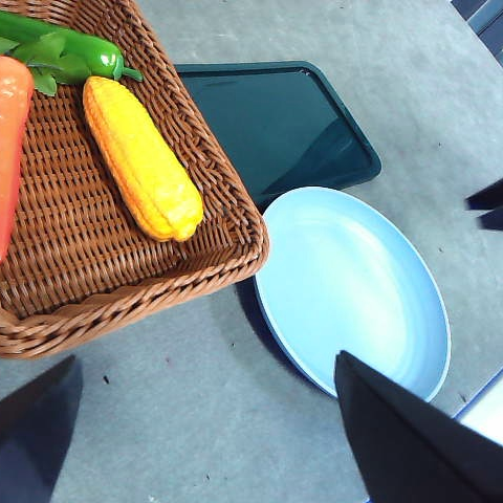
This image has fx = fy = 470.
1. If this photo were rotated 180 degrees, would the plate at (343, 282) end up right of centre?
no
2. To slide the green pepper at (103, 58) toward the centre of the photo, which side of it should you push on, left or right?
left
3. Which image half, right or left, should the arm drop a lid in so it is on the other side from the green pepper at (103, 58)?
right
